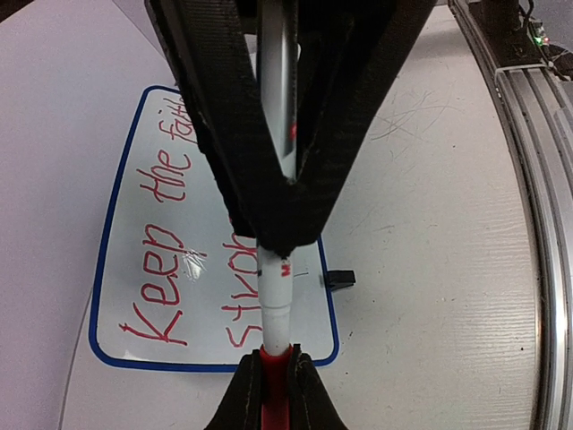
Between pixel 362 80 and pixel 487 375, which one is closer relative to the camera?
pixel 362 80

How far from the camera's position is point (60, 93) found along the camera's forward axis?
0.515m

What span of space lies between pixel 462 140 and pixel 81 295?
2.423 feet

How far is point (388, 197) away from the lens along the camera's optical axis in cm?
33.3

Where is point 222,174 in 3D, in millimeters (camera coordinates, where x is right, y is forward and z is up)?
(-14, 77, 9)

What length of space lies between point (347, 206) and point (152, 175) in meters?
0.219

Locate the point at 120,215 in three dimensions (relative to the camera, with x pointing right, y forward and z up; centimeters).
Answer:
(-13.0, 22.7, -0.5)

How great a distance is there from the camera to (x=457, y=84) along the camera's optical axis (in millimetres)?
355

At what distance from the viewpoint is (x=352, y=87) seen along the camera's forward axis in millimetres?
61

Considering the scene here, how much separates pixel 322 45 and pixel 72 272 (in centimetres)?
66.7

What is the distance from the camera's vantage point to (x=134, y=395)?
14.23 inches

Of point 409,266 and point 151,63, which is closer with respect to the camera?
point 409,266

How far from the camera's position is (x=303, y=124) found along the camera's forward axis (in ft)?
0.251

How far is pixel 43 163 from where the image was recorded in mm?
491

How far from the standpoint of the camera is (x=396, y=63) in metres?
0.060

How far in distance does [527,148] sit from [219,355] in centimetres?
37.2

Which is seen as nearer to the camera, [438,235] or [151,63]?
[438,235]

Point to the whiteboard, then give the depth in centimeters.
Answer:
(206, 314), 22.2 centimeters
